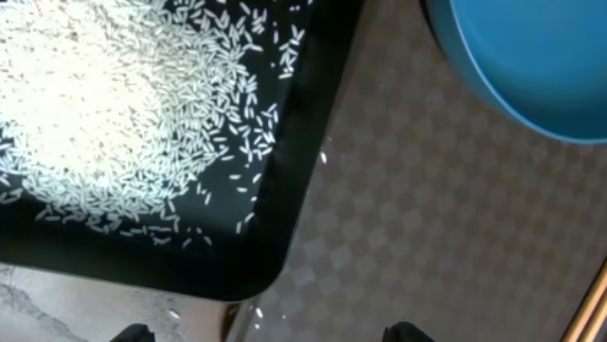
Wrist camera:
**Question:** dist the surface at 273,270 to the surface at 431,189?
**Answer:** Approximately 120 mm

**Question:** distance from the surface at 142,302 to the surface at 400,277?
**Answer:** Approximately 156 mm

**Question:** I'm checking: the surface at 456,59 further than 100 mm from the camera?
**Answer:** Yes

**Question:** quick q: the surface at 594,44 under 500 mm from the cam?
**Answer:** Yes

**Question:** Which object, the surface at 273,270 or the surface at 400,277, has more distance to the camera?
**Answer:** The surface at 400,277

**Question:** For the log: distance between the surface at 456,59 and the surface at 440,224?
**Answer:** Approximately 102 mm

